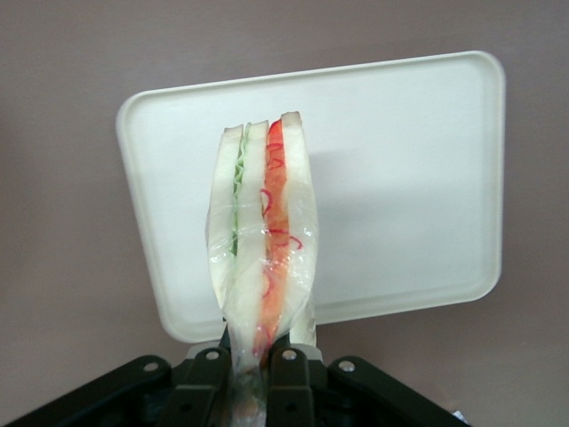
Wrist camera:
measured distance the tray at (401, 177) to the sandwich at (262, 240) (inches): 9.8
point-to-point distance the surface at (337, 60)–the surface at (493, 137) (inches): 7.2
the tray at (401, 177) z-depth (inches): 14.3
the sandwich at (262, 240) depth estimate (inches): 6.2
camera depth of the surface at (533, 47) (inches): 13.5
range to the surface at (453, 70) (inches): 13.4
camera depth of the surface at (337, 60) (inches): 13.2
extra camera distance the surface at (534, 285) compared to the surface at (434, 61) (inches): 2.5
